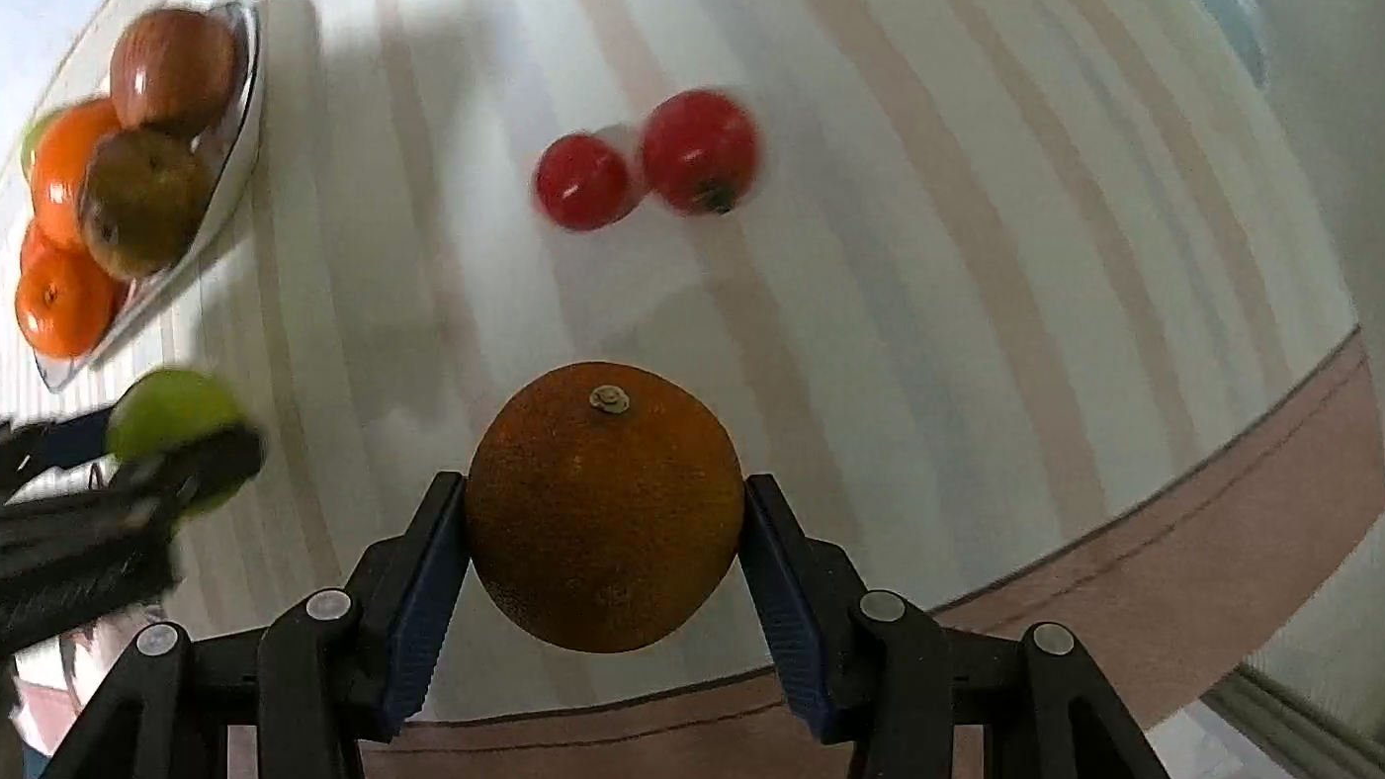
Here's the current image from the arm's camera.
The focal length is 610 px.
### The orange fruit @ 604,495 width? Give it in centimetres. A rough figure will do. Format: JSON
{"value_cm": 5}

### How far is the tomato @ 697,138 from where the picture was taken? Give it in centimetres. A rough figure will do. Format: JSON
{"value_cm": 14}

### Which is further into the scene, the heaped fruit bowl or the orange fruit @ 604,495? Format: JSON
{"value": "heaped fruit bowl"}

